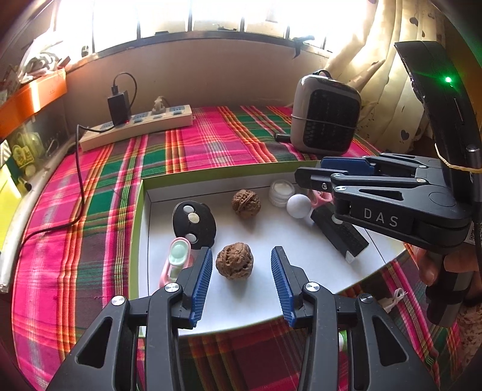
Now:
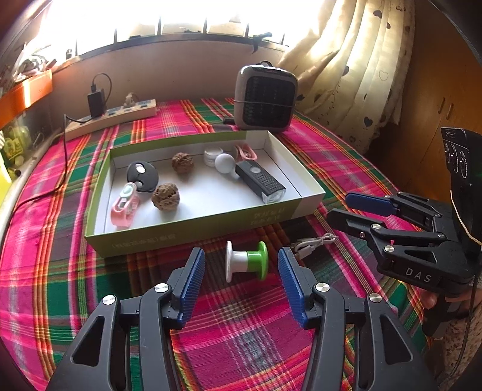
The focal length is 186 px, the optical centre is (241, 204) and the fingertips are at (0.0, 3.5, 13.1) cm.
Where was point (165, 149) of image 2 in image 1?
[219, 180]
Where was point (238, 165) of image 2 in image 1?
[314, 209]
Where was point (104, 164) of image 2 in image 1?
[138, 200]
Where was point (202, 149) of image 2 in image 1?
[267, 183]
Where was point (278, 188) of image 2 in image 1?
[363, 245]
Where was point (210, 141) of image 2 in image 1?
[275, 172]
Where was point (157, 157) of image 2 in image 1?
[207, 190]
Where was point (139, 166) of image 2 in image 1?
[190, 211]
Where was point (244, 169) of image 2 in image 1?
[324, 217]
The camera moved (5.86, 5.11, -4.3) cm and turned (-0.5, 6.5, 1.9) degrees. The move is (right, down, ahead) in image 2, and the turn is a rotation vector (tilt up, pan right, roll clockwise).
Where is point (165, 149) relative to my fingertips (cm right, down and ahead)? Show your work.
In image 1: (219, 180)
Lens distortion: too large to triangulate
Depth by eye ≈ 23.4 cm
Right of the camera ≈ -10.4 cm
Down from the camera ≈ -7.7 cm
From the fingertips = (right, down, depth) - fingertips = (-10.4, -7.7, 23.4) - (0.0, 3.5, 13.1) = (-10.4, -11.2, 10.3) cm
Would the fingertips close on that exact spot? no
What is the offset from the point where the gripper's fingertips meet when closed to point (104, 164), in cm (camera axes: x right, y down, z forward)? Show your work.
In image 1: (138, 200)
Lens distortion: too large to triangulate
Depth by eye ≈ 17.5 cm
Right of the camera ≈ -16.3 cm
Down from the camera ≈ -4.7 cm
From the fingertips = (right, down, depth) - fingertips = (-16.3, -4.7, 17.5) - (0.0, 3.5, 13.1) = (-16.3, -8.2, 4.4) cm
Would the fingertips close on that exact spot? no
